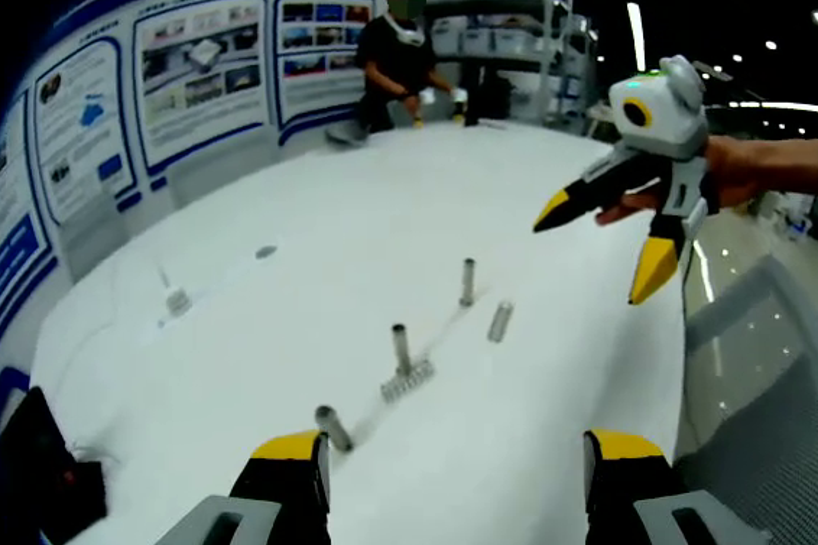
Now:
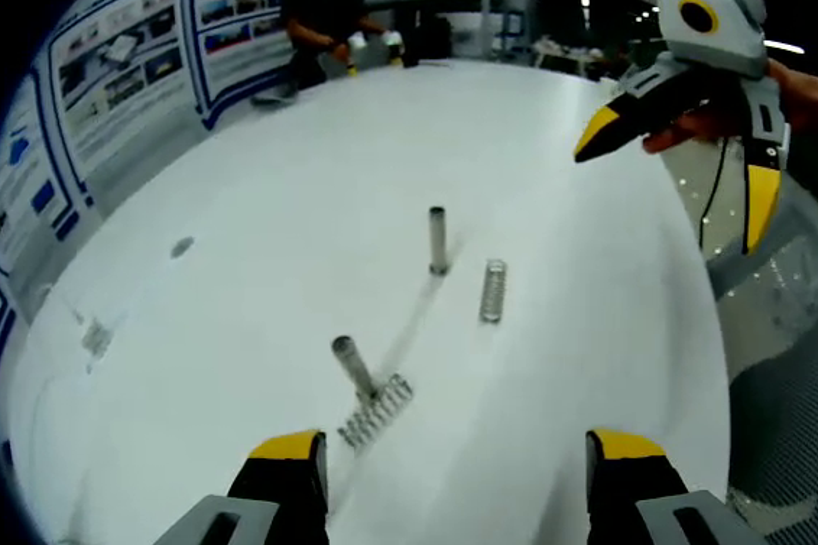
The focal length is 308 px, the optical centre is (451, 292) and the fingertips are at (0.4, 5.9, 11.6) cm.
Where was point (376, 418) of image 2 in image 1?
[407, 385]
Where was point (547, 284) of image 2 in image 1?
[540, 321]
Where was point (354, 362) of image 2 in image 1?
[402, 343]
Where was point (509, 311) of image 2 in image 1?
[509, 336]
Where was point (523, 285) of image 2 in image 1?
[524, 319]
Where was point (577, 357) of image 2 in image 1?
[551, 372]
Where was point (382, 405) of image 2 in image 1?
[412, 378]
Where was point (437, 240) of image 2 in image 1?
[466, 282]
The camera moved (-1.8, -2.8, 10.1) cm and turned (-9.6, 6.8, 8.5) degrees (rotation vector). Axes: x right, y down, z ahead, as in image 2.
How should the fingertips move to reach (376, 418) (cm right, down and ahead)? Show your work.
Match in image 1: (407, 385)
Lens distortion: small
Without the rotation = (407, 385) rotated by (9.6, -6.8, -8.5) degrees = (382, 340)
Disparity in y = 340 − 418 = -78 px
Pixels from centre = 340 − 292 = 48 px
Depth = (focal length × move down − pixels from centre × move ahead) ÷ disparity = (308 × (-2.8) − 48 × 10.1) ÷ (-78) = (-862.4 − 484.8) ÷ (-78) = -1347.2 ÷ (-78) = 17.3 cm
Right of the camera ≈ -4.6 cm
Down from the camera ≈ 7.7 cm
From the fingertips = (right, down, depth) − fingertips = (-4.6, 7.7, 17.3) − (0.4, 5.9, 11.6) = (-5.0, 1.8, 5.7) cm
Between the fingers? no
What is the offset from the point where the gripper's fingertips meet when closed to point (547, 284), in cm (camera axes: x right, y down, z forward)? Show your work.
Match in image 1: (540, 321)
Lens distortion: small
Without the rotation = (540, 321) rotated by (9.6, -6.8, -8.5) degrees = (501, 259)
Disparity in x = 501 − 547 = -46 px
Pixels from centre = 501 − 451 = 50 px
Depth = (focal length × move right − pixels from centre × move ahead) ÷ disparity = (308 × (-1.8) − 50 × 10.1) ÷ (-46) = (-554.4 − 505) ÷ (-46) = -1059.4 ÷ (-46) = 23.0 cm
Right of the camera ≈ 7.4 cm
Down from the camera ≈ -0.6 cm
From the fingertips = (right, down, depth) − fingertips = (7.4, -0.6, 23.0) − (0.4, 5.9, 11.6) = (7.0, -6.5, 11.4) cm
Between the fingers? no
